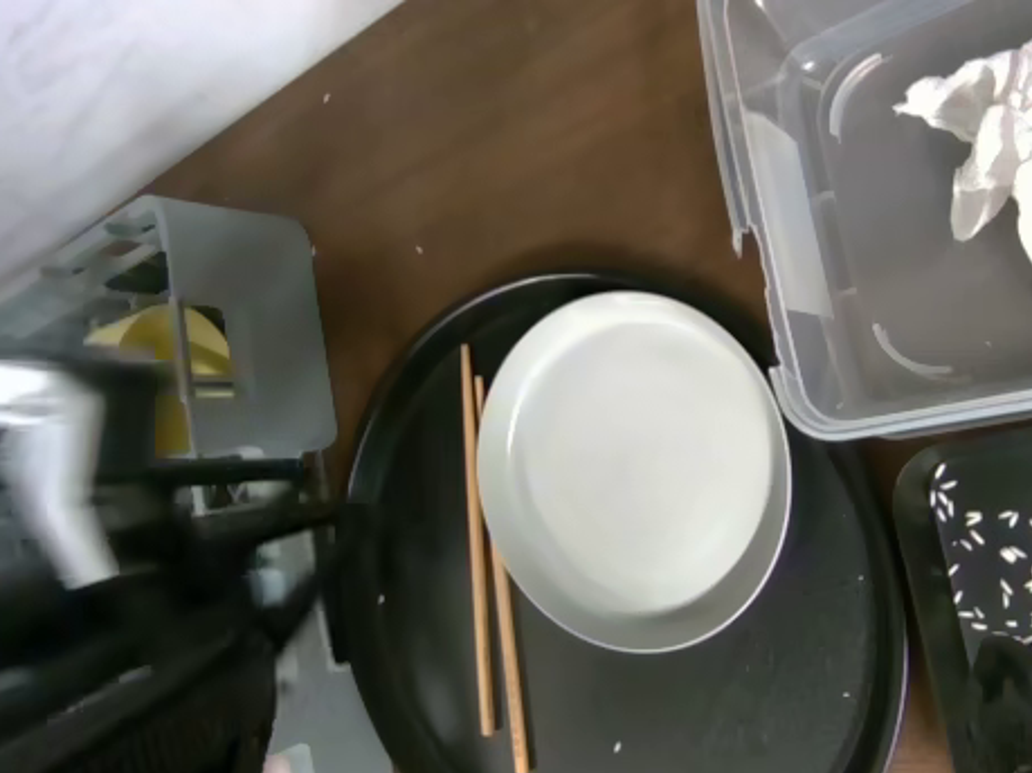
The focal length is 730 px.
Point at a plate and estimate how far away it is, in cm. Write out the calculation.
Location: (635, 475)
Edge pixels: (635, 293), (635, 650)
Size in the image = 650 - 293 = 357 px
Physical size ≈ 18.7 cm
Distance from the camera = focal length × physical size / size in the image = 730 × 18.7 / 357 = 38.2 cm
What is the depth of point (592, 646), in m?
0.41
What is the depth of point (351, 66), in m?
0.51
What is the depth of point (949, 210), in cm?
31.5
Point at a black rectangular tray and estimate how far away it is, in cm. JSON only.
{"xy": [1010, 464], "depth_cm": 30.7}
